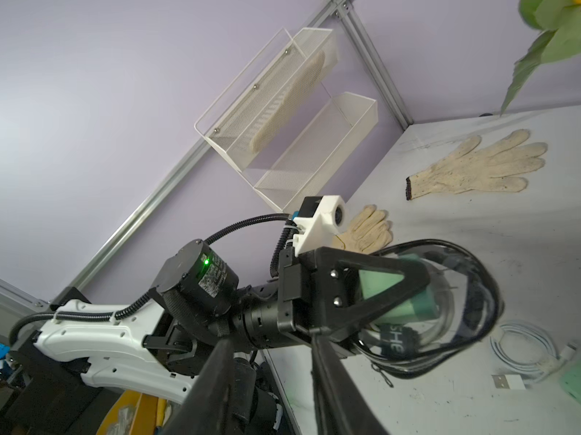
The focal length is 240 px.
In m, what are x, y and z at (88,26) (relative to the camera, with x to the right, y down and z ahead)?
(-0.412, -0.362, 0.453)

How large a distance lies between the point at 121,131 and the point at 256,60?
0.353m

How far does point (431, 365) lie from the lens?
17.4cm

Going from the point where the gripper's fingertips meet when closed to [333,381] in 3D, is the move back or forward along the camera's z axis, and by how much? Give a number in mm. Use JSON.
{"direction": "back", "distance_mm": 23}

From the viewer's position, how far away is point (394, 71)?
706 mm

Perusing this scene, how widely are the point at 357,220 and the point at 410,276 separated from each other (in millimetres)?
468

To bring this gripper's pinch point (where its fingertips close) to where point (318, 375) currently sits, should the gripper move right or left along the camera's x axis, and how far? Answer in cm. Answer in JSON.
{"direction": "right", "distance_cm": 1.7}

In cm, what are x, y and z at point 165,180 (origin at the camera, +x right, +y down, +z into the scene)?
(-29.9, -8.2, 55.7)

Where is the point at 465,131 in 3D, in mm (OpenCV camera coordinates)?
(404, -188, 604)

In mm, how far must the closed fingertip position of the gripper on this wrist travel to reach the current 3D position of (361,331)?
122

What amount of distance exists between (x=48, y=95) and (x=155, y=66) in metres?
0.219

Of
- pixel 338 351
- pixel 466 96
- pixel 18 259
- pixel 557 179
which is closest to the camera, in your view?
pixel 338 351

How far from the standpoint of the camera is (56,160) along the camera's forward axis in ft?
1.573

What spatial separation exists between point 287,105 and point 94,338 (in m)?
0.479

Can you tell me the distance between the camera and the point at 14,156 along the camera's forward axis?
0.451 meters

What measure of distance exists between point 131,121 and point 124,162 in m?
0.088

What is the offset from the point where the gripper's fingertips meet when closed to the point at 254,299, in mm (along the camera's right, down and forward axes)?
(-28, 24, 135)

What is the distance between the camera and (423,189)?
56.3 cm

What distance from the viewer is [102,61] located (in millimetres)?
474

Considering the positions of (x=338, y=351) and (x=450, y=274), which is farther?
(x=338, y=351)

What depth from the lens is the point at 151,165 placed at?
54.9 centimetres

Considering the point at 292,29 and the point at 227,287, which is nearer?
the point at 227,287

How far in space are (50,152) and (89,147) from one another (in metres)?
0.074

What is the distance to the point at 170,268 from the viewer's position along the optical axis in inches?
9.01

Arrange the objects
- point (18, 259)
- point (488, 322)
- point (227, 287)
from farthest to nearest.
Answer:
point (18, 259)
point (227, 287)
point (488, 322)

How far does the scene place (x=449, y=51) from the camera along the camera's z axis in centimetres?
57.4

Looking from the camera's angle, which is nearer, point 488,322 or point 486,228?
point 488,322
